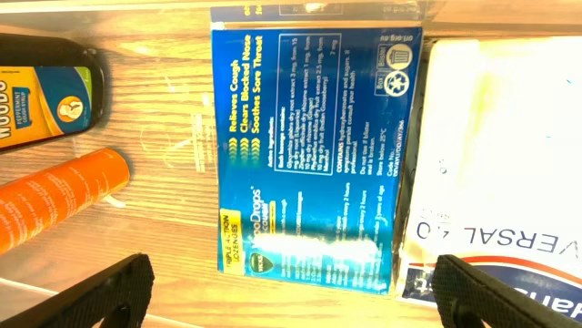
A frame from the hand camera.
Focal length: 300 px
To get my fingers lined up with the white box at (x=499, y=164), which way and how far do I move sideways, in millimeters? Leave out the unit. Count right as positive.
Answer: +73
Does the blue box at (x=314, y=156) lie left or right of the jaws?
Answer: right
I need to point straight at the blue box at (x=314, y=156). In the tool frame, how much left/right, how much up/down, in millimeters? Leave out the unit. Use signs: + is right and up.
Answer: [+11, +23]
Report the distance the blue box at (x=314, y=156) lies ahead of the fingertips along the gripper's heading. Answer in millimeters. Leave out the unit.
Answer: 40
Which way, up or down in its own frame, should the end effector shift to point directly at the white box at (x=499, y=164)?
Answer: up
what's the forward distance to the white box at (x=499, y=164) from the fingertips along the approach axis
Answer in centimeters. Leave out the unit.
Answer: 2.0
